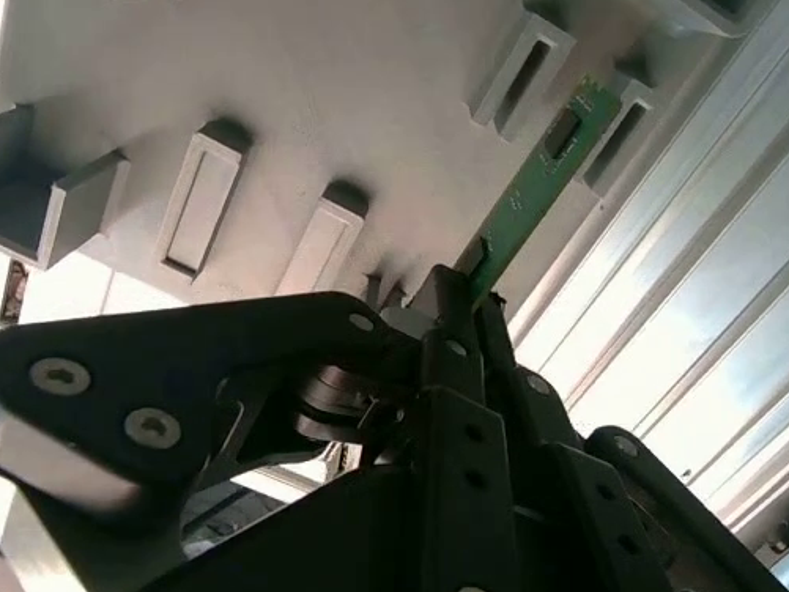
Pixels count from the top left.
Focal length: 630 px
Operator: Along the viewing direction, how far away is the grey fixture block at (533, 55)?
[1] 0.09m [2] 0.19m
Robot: 2
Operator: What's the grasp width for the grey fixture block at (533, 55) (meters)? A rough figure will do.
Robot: 0.02m
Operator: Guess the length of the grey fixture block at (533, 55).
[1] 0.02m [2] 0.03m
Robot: 2
